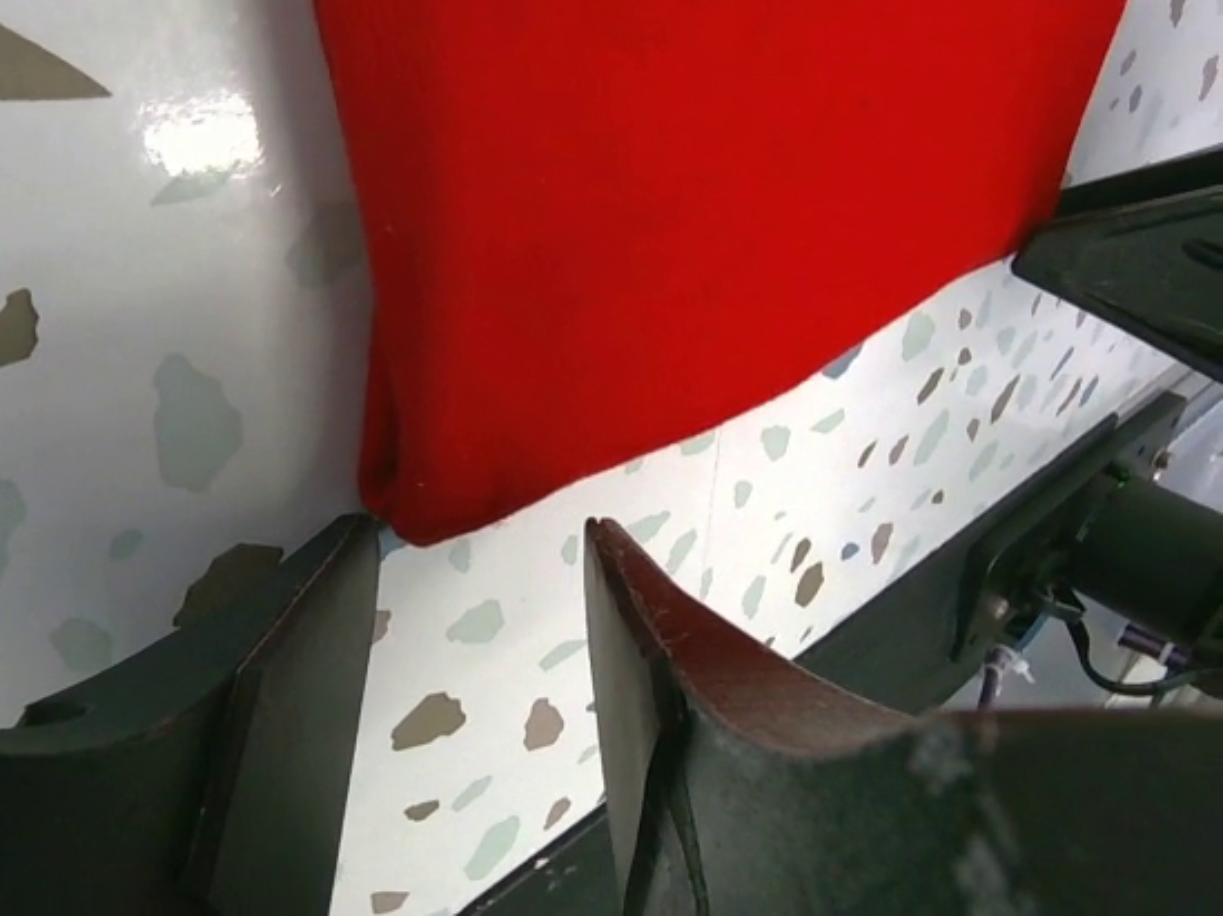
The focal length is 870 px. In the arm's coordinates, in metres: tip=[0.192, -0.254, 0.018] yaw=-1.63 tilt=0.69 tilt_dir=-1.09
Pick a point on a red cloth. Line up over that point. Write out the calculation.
Red cloth: pixel (691, 108)
Spot straight below the gripper: (453, 509)
Error right in the picture ≈ 0.050 m
Error up in the picture ≈ 0.064 m
Picture right, in the arm's axes = (cos(yaw), sin(yaw)) = (cos(-1.63), sin(-1.63)) = (-0.059, -0.998)
Picture up, in the arm's axes = (-sin(yaw), cos(yaw)) = (0.998, -0.059)
Move = error right · picture right + error up · picture up = 0.050 · (-0.059, -0.998) + 0.064 · (0.998, -0.059) = (0.061, -0.054) m
Target = tip + move = (0.192, -0.254) + (0.061, -0.054) = (0.253, -0.308) m
Distance to move = √(0.061² + (-0.054)²) = 0.081 m
Lined up before the move (within 0.02 m)? 0.081 ≥ 0.02, so no
